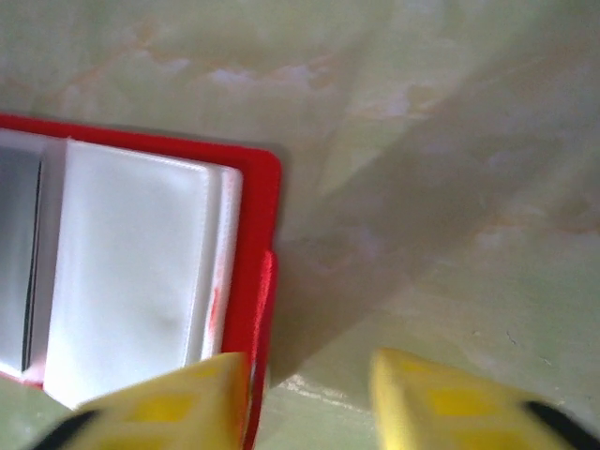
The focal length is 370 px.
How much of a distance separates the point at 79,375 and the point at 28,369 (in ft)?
0.086

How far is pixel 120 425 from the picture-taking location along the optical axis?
61 millimetres

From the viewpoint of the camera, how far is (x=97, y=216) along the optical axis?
0.423 feet

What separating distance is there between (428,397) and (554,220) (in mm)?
56

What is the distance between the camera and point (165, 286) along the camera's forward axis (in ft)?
0.401

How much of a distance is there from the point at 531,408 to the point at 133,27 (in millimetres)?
156

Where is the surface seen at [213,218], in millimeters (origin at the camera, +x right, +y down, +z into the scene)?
(-28, -2, 115)

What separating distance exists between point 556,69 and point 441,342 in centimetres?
7.6

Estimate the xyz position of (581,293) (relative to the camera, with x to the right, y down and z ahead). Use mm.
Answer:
(70, 17, 90)

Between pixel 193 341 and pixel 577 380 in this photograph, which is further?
pixel 193 341

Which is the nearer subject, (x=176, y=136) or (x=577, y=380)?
(x=577, y=380)

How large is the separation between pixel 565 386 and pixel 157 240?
0.410ft

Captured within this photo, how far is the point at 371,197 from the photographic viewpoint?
0.344 feet

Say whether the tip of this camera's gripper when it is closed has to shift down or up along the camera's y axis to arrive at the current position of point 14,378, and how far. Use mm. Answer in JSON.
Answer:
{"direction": "down", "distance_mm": 26}

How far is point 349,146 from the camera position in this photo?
106 millimetres

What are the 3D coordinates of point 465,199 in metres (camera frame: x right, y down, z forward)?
(0.043, -0.007, 0.097)

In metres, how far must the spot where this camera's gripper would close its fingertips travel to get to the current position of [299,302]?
0.024

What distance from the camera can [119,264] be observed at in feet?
0.417

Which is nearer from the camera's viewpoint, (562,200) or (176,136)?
(562,200)

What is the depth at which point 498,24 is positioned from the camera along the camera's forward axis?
0.092 m

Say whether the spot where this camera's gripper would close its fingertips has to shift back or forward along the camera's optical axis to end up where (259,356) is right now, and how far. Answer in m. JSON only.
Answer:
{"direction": "forward", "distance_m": 0.025}

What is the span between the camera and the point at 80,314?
0.134 metres

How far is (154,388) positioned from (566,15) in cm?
12.7

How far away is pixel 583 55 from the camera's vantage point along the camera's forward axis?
0.286ft

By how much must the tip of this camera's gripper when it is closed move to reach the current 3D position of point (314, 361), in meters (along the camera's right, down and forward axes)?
(0.002, 0.006, 0.020)
